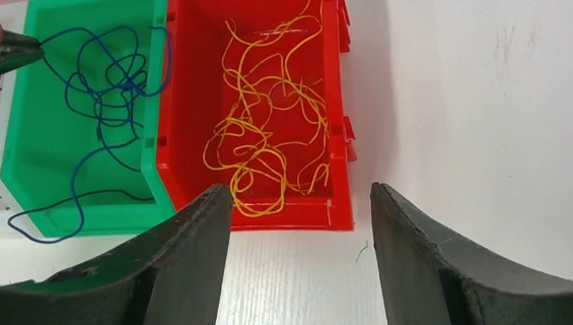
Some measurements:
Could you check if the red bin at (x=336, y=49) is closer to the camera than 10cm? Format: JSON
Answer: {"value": false}
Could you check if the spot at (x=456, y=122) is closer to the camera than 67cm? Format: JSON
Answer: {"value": true}
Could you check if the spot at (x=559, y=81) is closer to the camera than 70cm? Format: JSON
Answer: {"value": true}
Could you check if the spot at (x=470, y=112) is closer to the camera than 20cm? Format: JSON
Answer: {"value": false}
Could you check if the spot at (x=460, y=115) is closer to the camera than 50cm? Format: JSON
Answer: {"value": true}
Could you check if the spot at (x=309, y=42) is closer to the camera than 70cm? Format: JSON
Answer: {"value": true}
